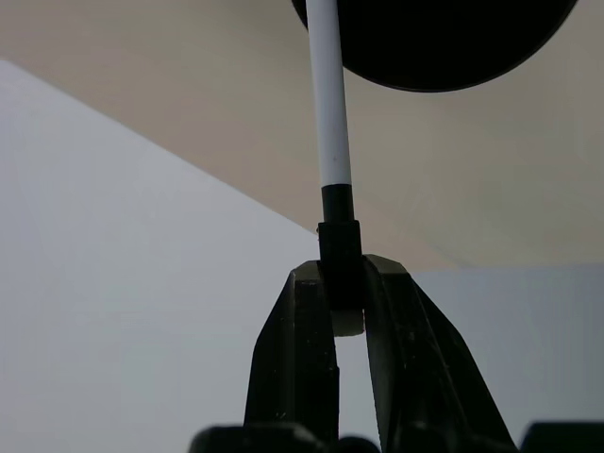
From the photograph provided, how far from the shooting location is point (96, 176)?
1.735 ft

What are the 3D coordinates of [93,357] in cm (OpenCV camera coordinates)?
(-30.0, 18.5, 52.9)

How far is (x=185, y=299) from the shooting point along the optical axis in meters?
0.561

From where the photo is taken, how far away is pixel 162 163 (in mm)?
548

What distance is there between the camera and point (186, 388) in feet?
1.824

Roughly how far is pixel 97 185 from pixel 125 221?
0.064 m

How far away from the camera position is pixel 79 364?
0.523m

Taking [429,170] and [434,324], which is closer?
[434,324]

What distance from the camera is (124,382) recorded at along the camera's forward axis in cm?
53.6

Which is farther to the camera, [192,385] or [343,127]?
[192,385]

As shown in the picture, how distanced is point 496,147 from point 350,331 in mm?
336

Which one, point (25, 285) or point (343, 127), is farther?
point (25, 285)

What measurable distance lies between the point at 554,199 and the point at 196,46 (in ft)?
1.356

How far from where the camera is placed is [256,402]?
0.206 feet

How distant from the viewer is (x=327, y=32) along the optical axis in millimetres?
100

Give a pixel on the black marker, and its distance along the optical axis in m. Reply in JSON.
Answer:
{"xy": [327, 104], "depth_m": 0.099}

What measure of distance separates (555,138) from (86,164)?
571mm

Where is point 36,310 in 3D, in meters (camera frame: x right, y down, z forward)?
(-0.368, 0.114, 0.507)
